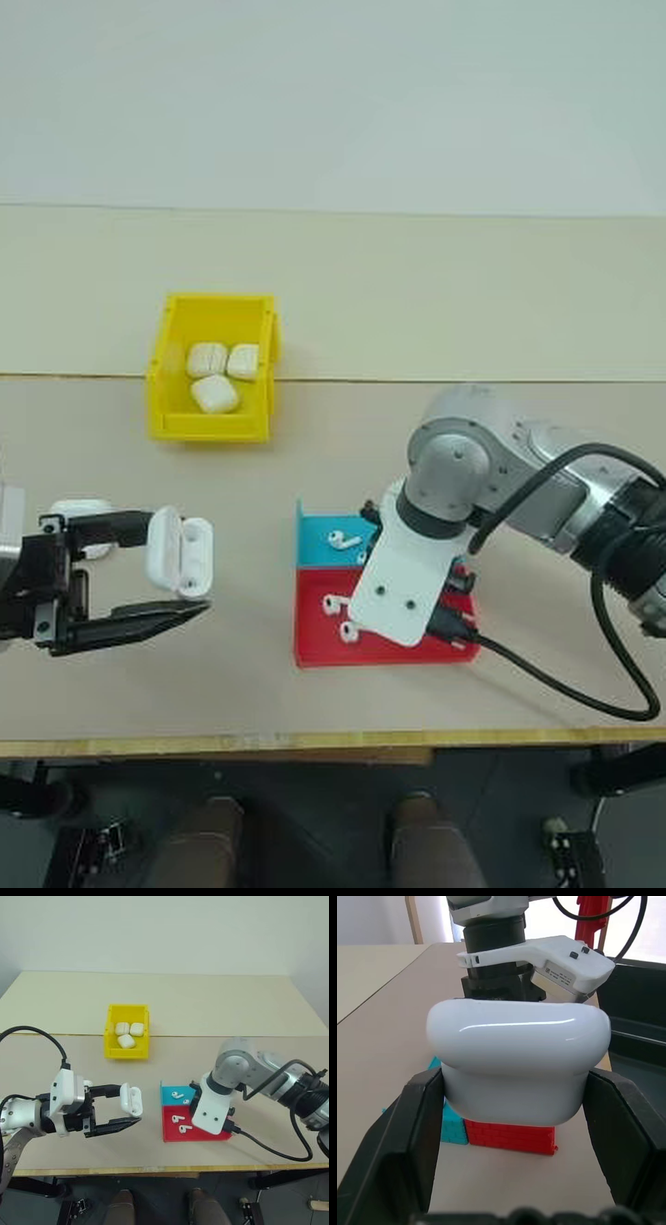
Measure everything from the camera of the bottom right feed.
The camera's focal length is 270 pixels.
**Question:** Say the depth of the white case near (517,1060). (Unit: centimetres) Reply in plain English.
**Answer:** The white case near (517,1060) is at a depth of 7.7 cm.

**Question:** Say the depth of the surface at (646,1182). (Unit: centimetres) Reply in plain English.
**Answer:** The surface at (646,1182) is at a depth of 6.5 cm.

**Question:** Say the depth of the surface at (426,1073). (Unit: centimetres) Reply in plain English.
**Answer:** The surface at (426,1073) is at a depth of 9.1 cm.

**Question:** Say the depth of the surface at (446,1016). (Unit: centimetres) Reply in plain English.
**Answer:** The surface at (446,1016) is at a depth of 7.5 cm.

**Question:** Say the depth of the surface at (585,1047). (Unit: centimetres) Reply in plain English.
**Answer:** The surface at (585,1047) is at a depth of 7.4 cm.

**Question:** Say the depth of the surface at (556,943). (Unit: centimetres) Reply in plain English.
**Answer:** The surface at (556,943) is at a depth of 18.3 cm.

